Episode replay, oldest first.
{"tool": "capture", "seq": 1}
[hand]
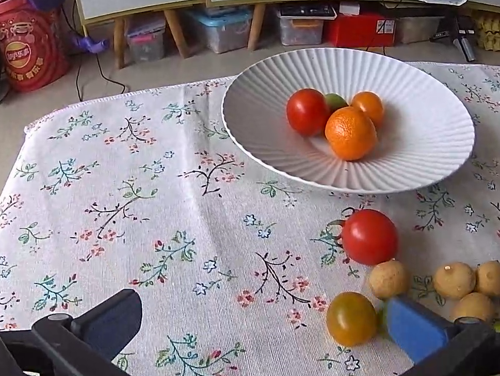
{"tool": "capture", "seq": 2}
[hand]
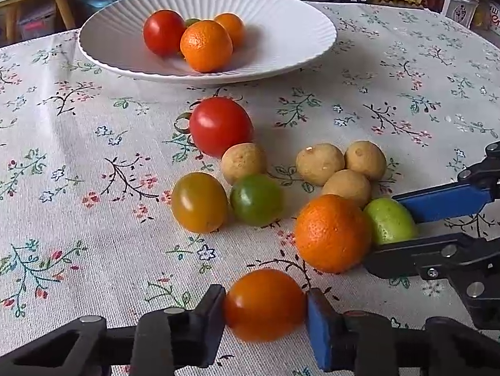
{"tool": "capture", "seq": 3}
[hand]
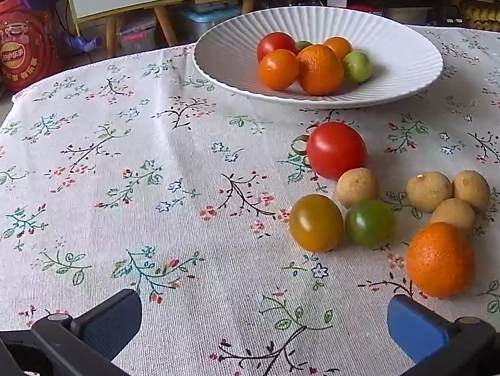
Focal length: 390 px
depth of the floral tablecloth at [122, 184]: 24 cm
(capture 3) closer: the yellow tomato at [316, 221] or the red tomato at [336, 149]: the yellow tomato
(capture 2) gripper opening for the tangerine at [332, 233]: 4 cm
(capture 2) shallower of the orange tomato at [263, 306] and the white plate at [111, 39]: the orange tomato
